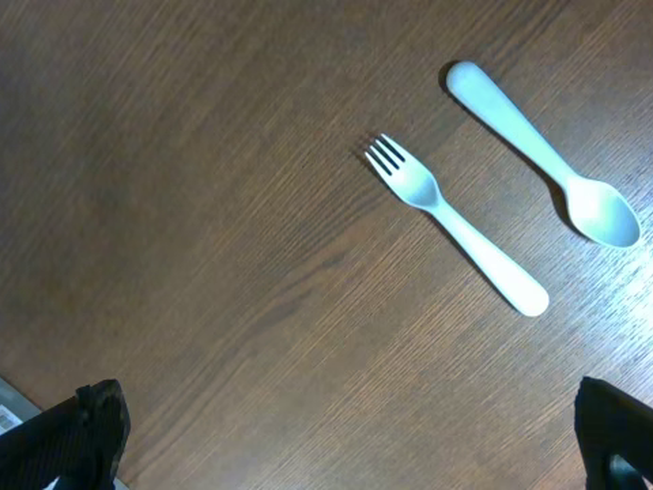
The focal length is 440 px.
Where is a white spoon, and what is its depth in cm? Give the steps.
Pixel: (603, 215)
Endpoints: (453, 66), (631, 244)
Apparent size = √((631 − 453)² + (244 − 66)²) = 252 px
True size ≈ 16.1 cm
Depth = focal length × true size ÷ apparent size = 440 × 16.1 ÷ 252 = 28.1 cm
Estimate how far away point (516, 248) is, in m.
0.30
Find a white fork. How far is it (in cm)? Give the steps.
Pixel: (408, 178)
Endpoints: (373, 144), (541, 312)
Apparent size = √((541 − 373)² + (312 − 144)²) = 238 px
True size ≈ 16.0 cm
Depth = focal length × true size ÷ apparent size = 440 × 16.0 ÷ 238 = 29.6 cm
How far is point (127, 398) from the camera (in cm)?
33.9
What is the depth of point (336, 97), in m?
0.29
